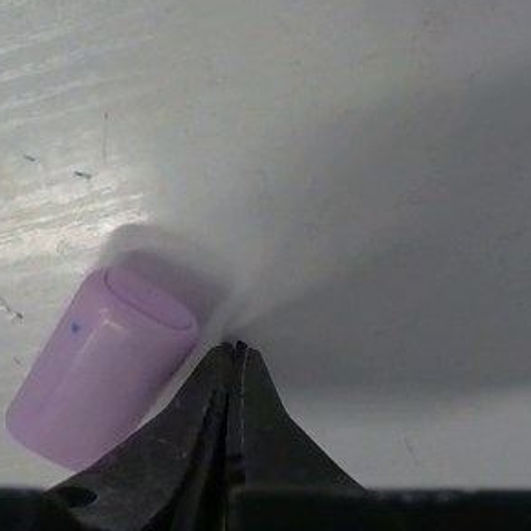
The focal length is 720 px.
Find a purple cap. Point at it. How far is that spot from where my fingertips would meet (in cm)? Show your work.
Where the fingertips would meet: pixel (234, 368), depth ~ 14.9 cm
Purple cap: pixel (105, 361), depth ~ 13.4 cm
Forward = object depth - fingertip depth = 13.4 - 14.9 = -1.5 cm
Right of the fingertips ~ -2.4 cm
Down from the fingertips ~ -0.3 cm
Straight-line distance = sqrt(forward**2 + right**2 + down**2) = sqrt((-1.5)**2 + (-2.4)**2 + (-0.3)**2) = 2.8 cm
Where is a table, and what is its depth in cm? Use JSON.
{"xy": [484, 26], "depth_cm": 12.0}
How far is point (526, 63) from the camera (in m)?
0.122
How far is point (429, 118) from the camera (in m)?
0.126
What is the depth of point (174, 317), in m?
0.139
